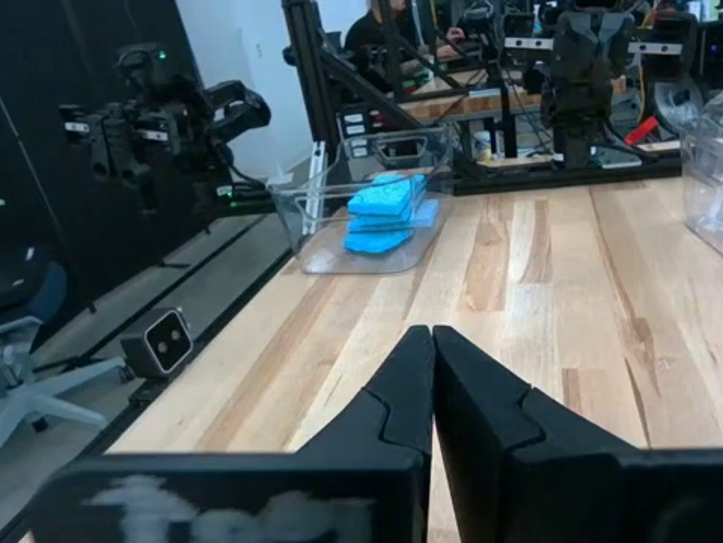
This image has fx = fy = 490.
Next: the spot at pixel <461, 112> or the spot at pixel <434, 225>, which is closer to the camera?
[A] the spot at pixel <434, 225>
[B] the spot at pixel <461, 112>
A
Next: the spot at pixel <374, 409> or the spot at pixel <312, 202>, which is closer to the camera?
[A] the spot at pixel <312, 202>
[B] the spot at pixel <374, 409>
B
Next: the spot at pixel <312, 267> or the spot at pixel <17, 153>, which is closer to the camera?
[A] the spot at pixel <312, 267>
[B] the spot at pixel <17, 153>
A
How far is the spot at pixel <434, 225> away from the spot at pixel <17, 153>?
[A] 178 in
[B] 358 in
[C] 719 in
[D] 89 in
D
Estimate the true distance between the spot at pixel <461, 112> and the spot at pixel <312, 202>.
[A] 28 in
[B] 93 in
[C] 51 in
C
